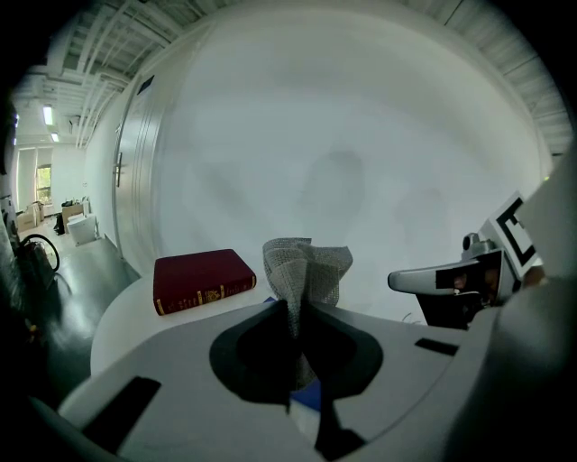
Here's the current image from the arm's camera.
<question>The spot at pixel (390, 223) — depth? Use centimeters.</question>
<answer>39.9 cm</answer>
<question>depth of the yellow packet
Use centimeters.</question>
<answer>No yellow packet visible</answer>
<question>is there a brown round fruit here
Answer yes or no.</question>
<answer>No</answer>
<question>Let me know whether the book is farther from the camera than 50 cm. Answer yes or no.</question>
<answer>No</answer>
